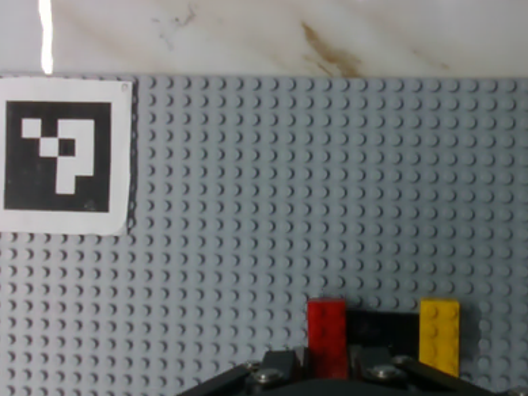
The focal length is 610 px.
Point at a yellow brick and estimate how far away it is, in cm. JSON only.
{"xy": [440, 309], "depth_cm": 25.4}
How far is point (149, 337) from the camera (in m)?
0.279
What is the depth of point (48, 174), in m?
0.282
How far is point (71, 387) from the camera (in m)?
0.282
